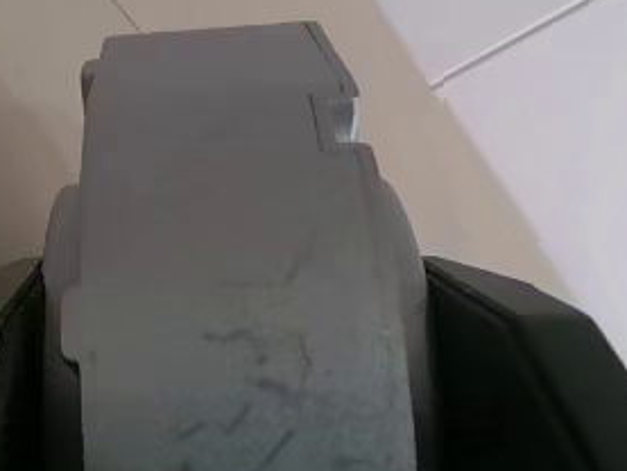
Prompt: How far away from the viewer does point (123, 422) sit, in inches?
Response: 2.8in

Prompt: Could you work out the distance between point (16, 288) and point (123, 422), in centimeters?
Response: 2.1cm

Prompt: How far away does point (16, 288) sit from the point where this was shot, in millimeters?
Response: 84mm

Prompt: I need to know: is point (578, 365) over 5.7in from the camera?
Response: no

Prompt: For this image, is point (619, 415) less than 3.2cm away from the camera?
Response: no

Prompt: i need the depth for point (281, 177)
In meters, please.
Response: 0.085m

